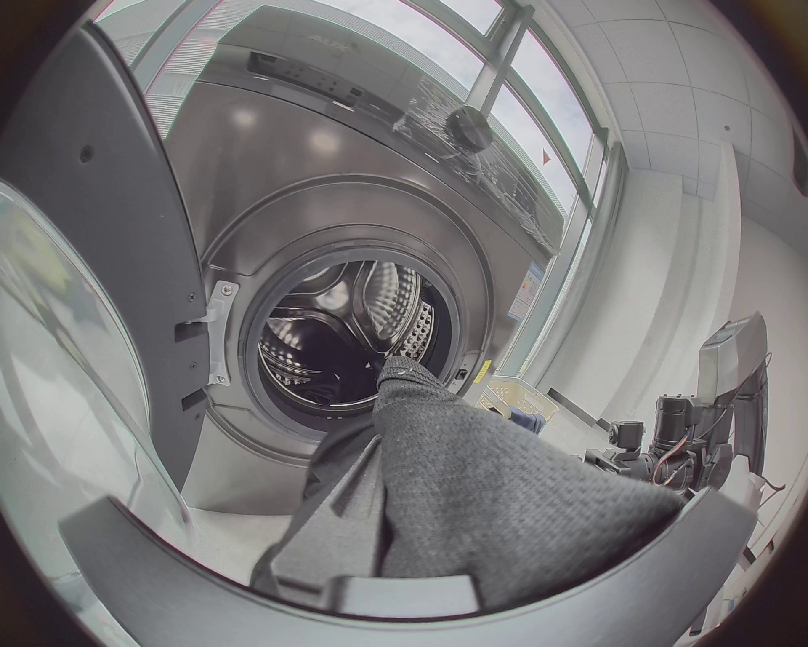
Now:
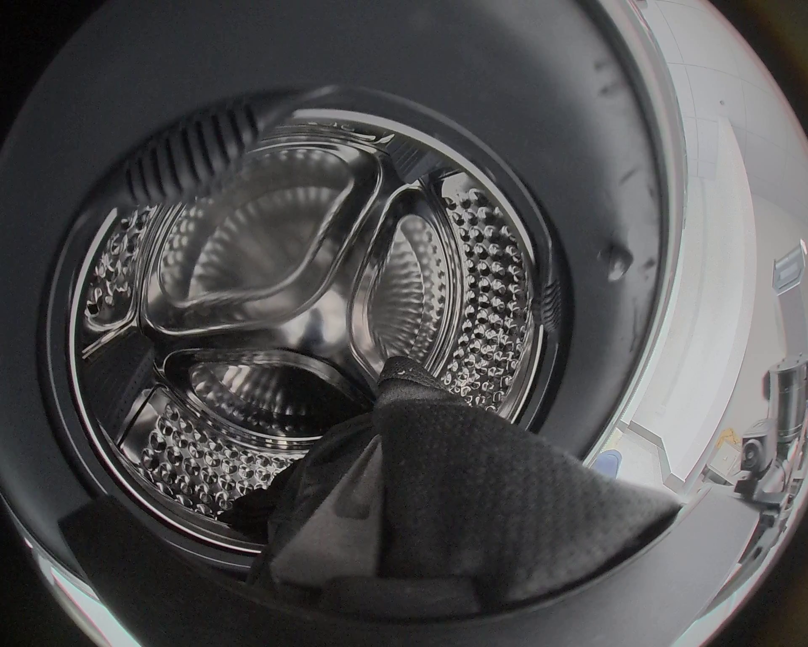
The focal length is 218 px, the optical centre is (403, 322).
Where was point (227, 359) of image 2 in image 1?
[280, 313]
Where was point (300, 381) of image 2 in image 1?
[319, 330]
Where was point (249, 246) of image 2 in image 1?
hidden
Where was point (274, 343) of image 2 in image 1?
[309, 306]
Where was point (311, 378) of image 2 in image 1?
[326, 328]
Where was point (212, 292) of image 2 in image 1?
hidden
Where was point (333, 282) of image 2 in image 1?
[343, 276]
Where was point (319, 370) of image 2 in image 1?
[331, 324]
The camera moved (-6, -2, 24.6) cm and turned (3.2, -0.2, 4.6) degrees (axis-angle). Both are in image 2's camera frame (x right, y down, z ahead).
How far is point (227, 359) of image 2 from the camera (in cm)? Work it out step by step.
Match in image 1: (280, 313)
Lens distortion: too large to triangulate
Depth by eye ≈ 24.5 cm
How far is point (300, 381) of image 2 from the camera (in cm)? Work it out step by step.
Match in image 1: (319, 330)
Lens distortion: too large to triangulate
Depth by eye ≈ 30.2 cm
